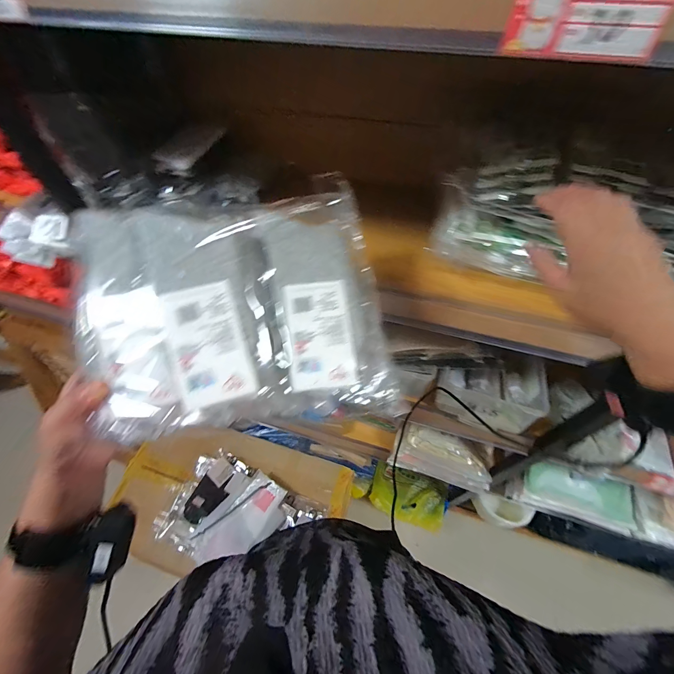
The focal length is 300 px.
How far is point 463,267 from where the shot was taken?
461 millimetres

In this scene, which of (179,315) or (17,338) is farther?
(17,338)

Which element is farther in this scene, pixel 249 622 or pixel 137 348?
pixel 137 348

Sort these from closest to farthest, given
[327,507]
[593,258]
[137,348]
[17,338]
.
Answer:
[593,258]
[137,348]
[327,507]
[17,338]

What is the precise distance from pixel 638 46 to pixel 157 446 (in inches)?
50.14

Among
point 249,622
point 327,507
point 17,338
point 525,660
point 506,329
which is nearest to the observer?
point 525,660

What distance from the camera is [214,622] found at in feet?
0.706

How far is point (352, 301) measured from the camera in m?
0.319

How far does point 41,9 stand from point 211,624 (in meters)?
0.543

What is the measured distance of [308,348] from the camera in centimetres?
29.9

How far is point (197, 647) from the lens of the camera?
0.664ft

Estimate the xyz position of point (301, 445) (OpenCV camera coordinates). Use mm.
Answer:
(-151, 448, 1263)

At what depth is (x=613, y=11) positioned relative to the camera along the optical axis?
0.617 ft

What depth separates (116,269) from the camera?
0.291 meters

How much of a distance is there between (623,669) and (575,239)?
28.3cm

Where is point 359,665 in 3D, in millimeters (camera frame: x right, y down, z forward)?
(13, 194, 182)

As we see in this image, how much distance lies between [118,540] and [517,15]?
0.544m

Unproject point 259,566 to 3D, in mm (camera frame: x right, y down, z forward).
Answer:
(-66, 194, 260)

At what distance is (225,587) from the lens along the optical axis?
0.238 meters

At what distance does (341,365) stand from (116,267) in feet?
0.783

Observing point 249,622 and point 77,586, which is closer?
point 249,622

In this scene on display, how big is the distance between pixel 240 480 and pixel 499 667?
94.0cm

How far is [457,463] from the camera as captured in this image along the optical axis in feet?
2.857
